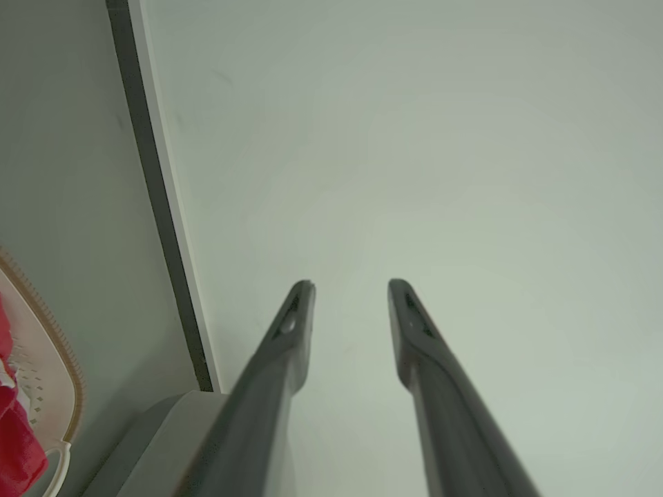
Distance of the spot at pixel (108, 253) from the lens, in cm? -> Approx. 64.0 cm
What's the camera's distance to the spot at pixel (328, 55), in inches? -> Approx. 23.3 in
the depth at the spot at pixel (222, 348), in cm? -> Approx. 92.7 cm
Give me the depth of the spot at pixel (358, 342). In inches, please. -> Approx. 33.8 in
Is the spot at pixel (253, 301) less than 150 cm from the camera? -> Yes
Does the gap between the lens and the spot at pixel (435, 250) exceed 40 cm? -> Yes
